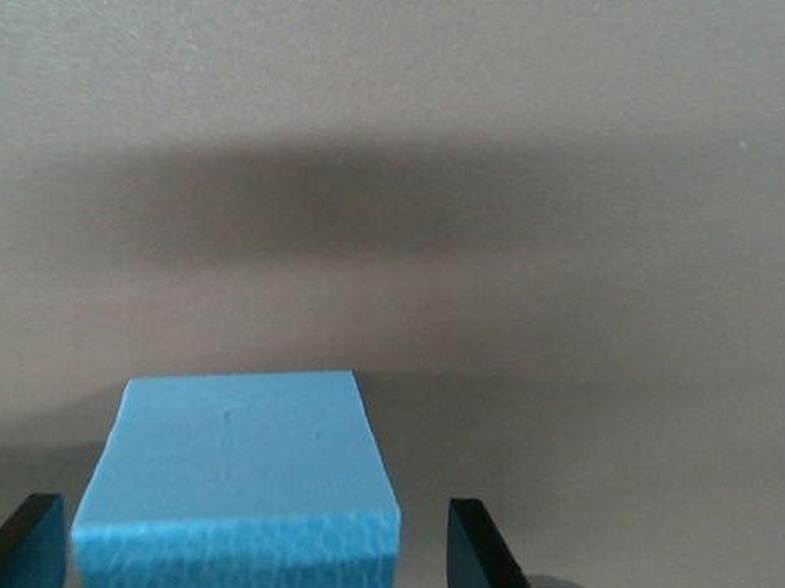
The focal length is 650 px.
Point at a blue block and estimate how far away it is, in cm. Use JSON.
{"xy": [236, 530], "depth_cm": 11.7}
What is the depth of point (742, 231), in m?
0.178
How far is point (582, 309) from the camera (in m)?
0.181
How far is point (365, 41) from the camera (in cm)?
15.5
